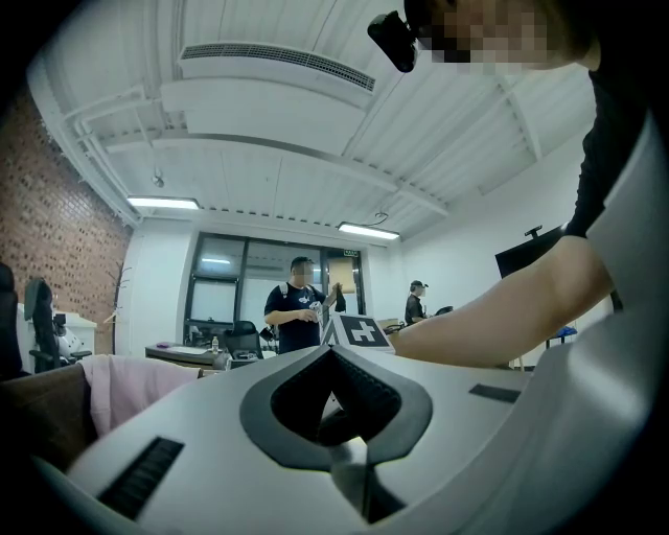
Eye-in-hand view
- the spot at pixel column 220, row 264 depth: 2.63 metres
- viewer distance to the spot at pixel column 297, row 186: 2.21 metres
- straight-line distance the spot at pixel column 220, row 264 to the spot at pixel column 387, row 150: 3.35 metres
